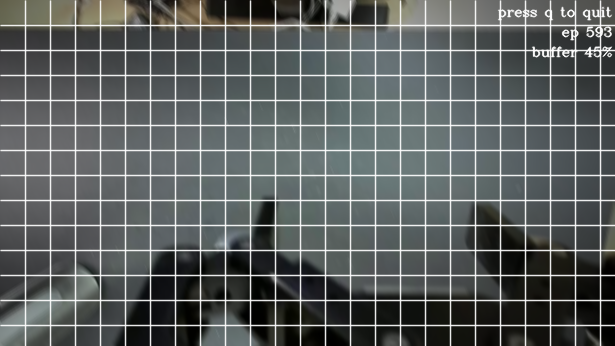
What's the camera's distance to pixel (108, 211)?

Somewhere near 56.2 centimetres.

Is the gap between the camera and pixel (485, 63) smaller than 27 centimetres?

no

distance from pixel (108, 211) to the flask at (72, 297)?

They're about 13.6 centimetres apart.

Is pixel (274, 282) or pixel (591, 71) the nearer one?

Pixel (274, 282) is the nearer one.

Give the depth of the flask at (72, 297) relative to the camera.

It's roughly 53.2 centimetres from the lens.

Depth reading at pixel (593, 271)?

I'd say 11.3 centimetres.

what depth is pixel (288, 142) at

51.6 centimetres or so.

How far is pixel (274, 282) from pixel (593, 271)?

10.2 centimetres or so.

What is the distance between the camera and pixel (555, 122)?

About 48.1 centimetres.

